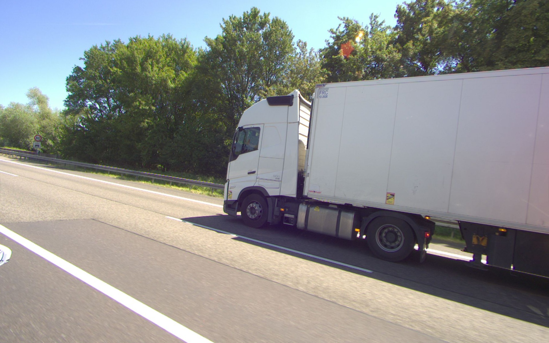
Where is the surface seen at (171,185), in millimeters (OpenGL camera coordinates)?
(-8073, -468, -21975)

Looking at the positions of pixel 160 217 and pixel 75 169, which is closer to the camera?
pixel 160 217

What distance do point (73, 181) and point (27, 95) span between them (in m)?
56.6

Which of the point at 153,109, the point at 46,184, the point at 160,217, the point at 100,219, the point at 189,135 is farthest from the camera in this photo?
the point at 153,109

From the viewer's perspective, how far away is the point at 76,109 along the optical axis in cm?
3636

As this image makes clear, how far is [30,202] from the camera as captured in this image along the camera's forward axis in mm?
8148

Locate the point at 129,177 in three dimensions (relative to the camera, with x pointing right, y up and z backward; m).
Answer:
(-12.91, 0.16, -24.91)

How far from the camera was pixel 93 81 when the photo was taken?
30.4 metres

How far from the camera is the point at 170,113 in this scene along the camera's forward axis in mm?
31065

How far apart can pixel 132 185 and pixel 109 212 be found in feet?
35.5

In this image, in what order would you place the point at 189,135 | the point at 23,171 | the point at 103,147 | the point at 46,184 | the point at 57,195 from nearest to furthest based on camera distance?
the point at 57,195, the point at 46,184, the point at 23,171, the point at 189,135, the point at 103,147

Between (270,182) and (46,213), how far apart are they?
18.4 feet

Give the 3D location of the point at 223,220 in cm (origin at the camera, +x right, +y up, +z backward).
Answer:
(-168, -127, -903)

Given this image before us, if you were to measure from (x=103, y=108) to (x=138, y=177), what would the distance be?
17.5m

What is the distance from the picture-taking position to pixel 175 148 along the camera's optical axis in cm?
2551

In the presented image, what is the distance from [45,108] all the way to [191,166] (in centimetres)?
4798

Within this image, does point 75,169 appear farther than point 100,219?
Yes

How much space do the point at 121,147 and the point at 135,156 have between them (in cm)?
185

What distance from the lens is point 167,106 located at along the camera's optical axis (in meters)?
28.0

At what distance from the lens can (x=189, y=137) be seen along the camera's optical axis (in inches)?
955

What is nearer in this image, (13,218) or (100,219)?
(13,218)

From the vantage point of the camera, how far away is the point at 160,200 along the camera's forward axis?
1206cm

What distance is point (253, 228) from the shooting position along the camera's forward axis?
27.1ft
